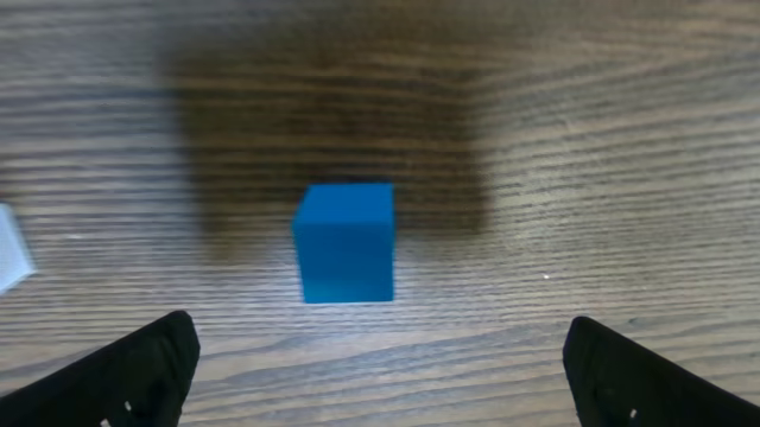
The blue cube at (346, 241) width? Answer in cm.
roughly 2.6cm
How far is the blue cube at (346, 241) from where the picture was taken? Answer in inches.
roughly 3.9in
